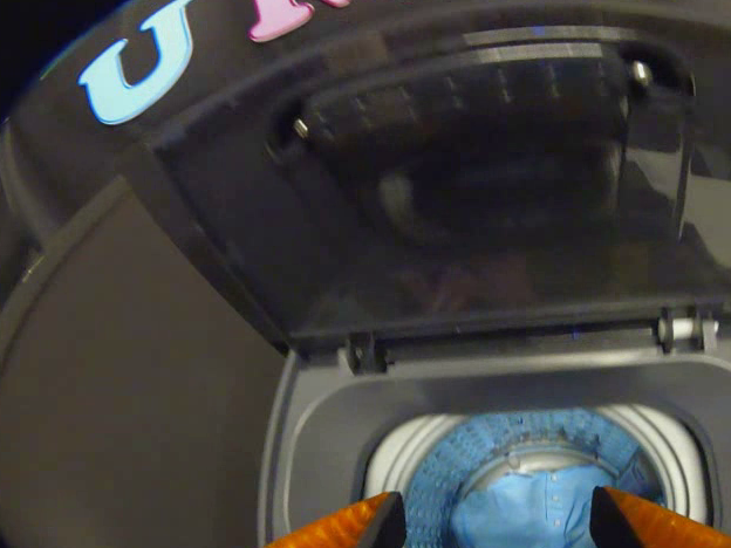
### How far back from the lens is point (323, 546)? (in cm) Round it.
about 9cm

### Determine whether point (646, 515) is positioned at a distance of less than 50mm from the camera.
no

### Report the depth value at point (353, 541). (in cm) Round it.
about 9cm

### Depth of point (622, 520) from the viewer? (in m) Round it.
about 0.08m

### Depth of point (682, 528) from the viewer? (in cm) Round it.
about 6cm

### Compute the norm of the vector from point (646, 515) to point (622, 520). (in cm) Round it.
about 1cm

